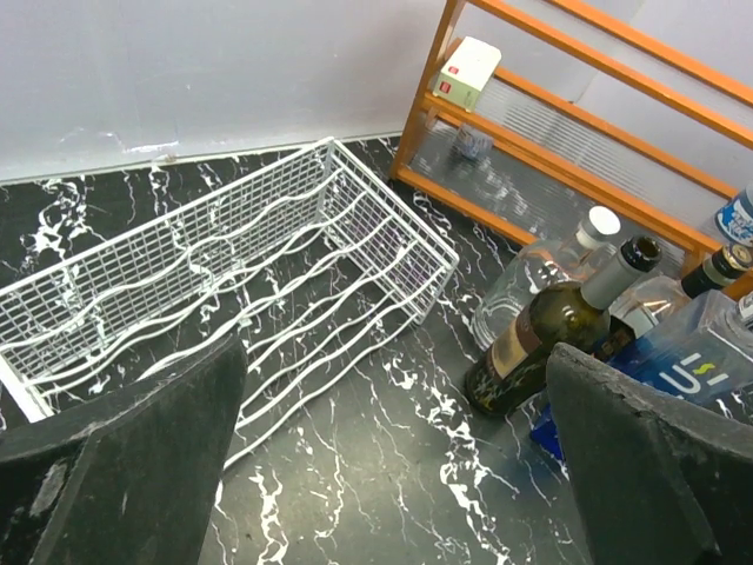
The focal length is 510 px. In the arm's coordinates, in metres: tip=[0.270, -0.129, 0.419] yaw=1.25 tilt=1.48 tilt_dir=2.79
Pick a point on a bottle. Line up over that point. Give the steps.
Bottle: at (566, 317)
Spot straight below the gripper: (278, 541)
Offset right in the image ≈ 0.209 m
Offset up in the image ≈ 0.159 m
Image right, in the arm's axes = (cos(yaw), sin(yaw)) = (cos(1.25), sin(1.25)) = (0.315, 0.949)
Image up, in the arm's axes = (-sin(yaw), cos(yaw)) = (-0.949, 0.315)
Move = offset right × image right + offset up × image up = 0.209 × (0.315, 0.949) + 0.159 × (-0.949, 0.315) = (-0.085, 0.248) m
Target = tip + move = (0.270, -0.129) + (-0.085, 0.248) = (0.185, 0.119) m
Length of the move = √((-0.085)² + 0.248²) = 0.262 m
Lined up before the move (within 0.02 m)? 0.262 ≥ 0.02, so no
